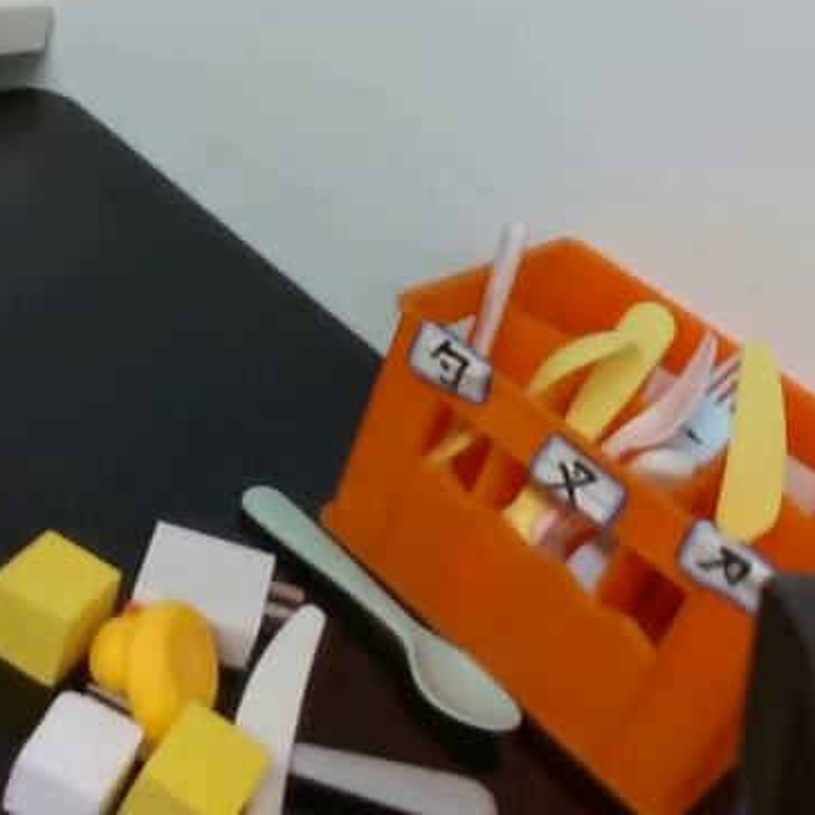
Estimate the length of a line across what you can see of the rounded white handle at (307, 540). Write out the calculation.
Real span: about 9.4 cm
Edges: (247, 490), (413, 628)
Span in the image = sqrt((413 - 247)^2 + (628 - 490)^2) = 216 px
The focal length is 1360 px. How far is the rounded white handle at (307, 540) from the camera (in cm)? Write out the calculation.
Depth = focal length * real span / span in the image = 1360 * 9.4 / 216 = 59.2 cm
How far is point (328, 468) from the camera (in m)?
0.641
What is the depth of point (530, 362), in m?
0.594
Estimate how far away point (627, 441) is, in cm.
53.3
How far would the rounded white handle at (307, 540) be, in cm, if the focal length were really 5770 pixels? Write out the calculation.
Depth = focal length * real span / span in the image = 5770 * 9.4 / 216 = 251.1 cm
